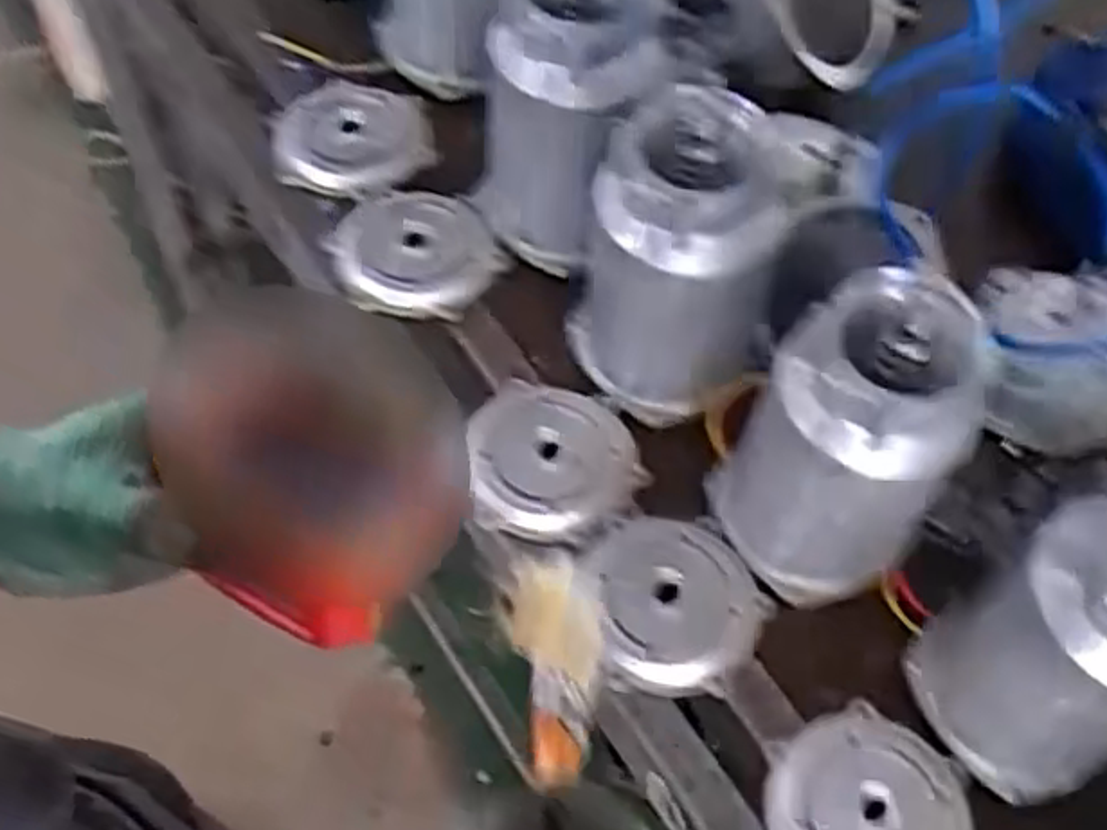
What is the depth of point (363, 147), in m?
0.920
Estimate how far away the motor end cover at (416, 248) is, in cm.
88.0
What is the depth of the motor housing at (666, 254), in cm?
75.4
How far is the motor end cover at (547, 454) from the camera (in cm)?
78.5
